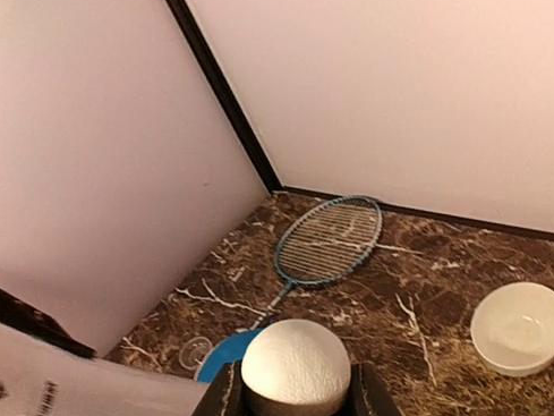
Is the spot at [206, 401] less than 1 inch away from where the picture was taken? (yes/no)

No.

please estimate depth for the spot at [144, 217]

32.4 inches.

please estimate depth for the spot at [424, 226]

25.7 inches.

